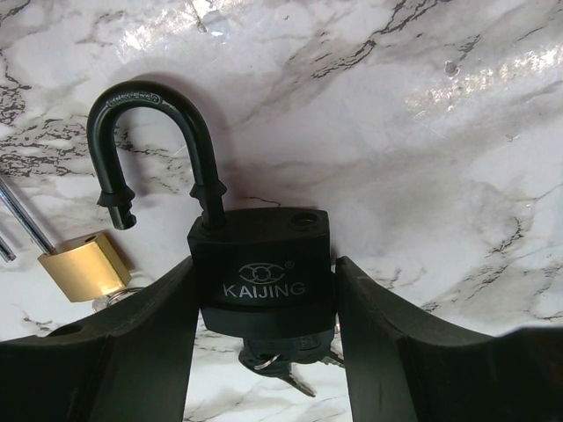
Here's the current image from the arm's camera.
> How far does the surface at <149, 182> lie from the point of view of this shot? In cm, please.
13.7
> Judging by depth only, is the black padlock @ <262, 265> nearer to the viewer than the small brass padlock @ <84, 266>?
Yes.
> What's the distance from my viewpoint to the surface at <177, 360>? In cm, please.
10.2
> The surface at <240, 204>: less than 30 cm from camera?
Yes.
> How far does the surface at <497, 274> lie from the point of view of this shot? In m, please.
0.157
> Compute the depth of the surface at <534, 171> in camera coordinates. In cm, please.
12.8
